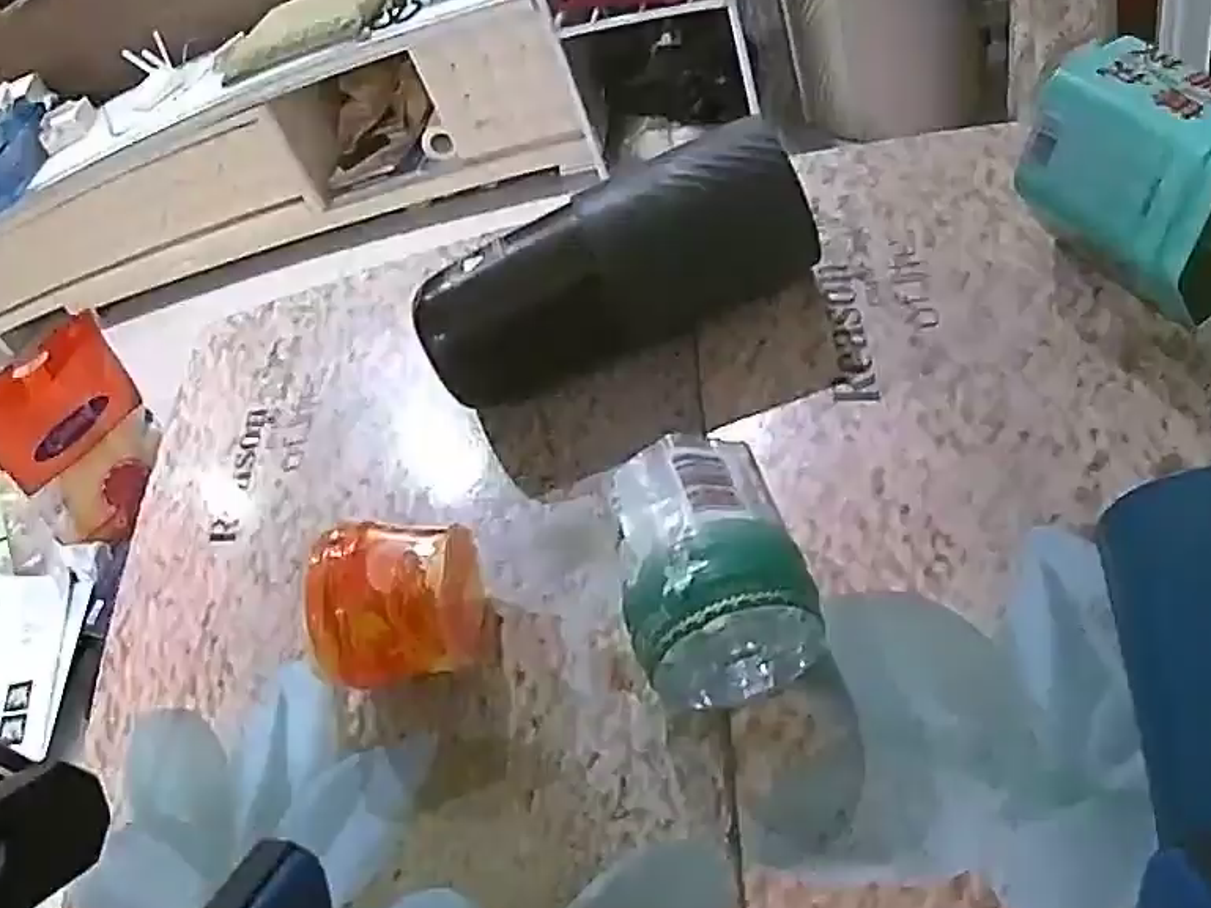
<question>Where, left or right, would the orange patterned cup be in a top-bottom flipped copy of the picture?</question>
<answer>left</answer>
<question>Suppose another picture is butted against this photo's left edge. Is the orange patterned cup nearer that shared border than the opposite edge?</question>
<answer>yes</answer>
